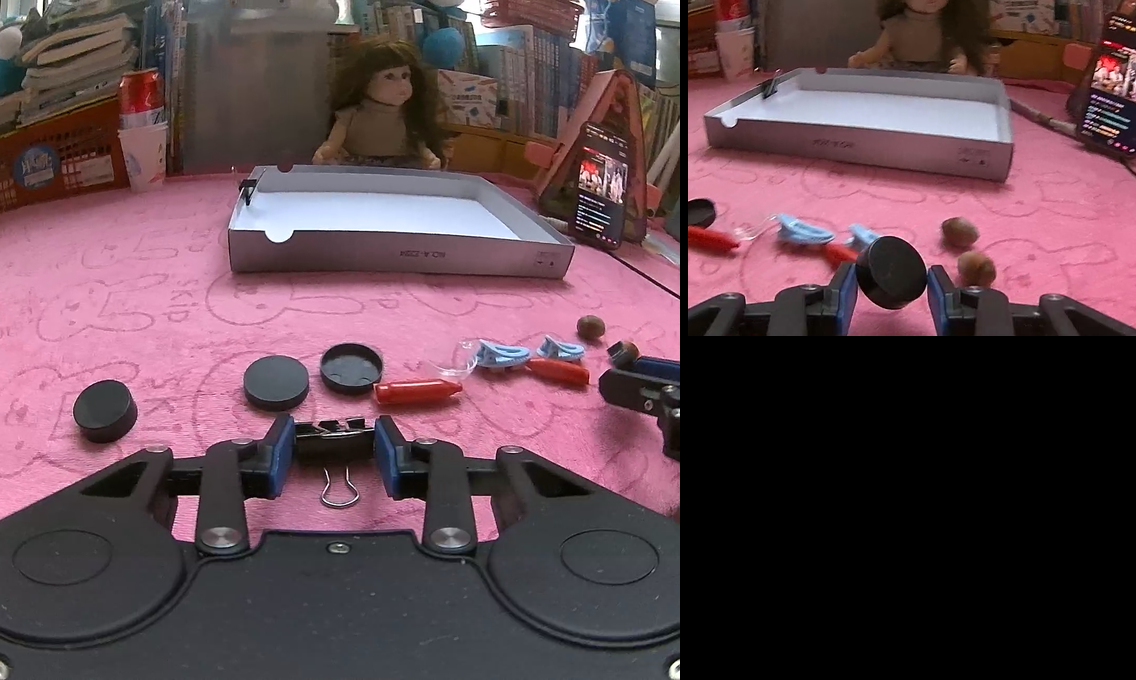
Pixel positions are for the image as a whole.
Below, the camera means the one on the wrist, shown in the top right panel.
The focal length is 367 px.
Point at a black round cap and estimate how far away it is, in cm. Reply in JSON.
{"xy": [892, 278], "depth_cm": 13.3}
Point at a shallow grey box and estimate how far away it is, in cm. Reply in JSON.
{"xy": [856, 136], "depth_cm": 30.9}
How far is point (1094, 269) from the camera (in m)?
0.203
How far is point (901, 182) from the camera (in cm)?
29.9
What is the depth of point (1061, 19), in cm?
55.0
